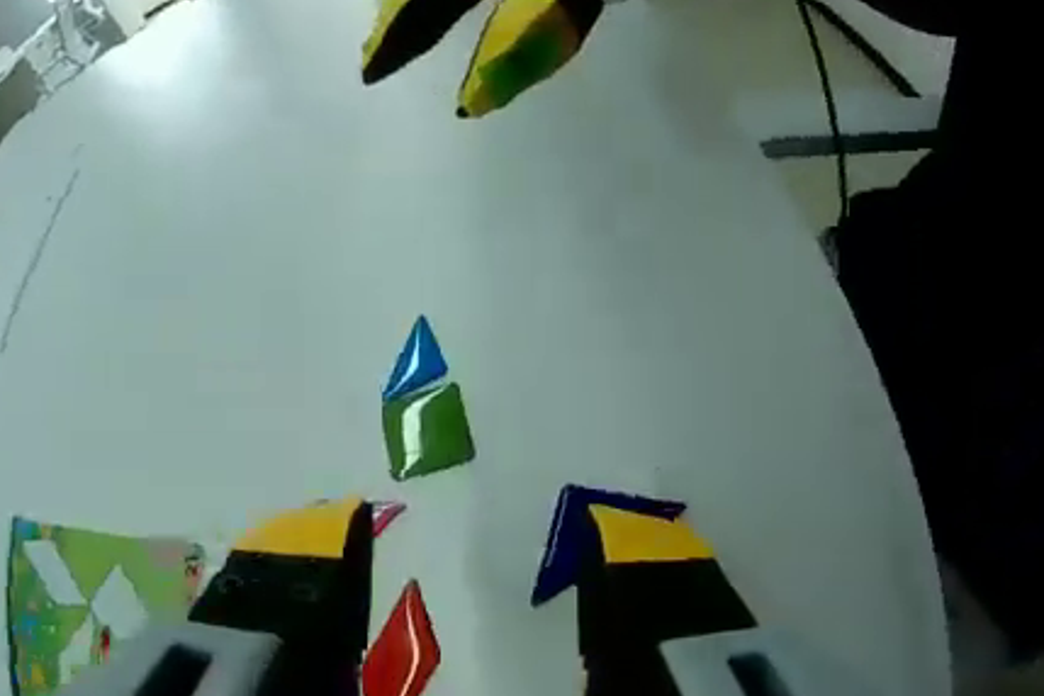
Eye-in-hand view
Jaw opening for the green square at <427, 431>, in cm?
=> 3.3 cm
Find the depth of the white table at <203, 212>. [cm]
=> 31.6 cm
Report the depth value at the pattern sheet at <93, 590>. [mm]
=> 155 mm
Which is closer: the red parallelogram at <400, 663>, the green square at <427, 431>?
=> The red parallelogram
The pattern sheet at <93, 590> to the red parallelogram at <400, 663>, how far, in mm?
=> 145 mm
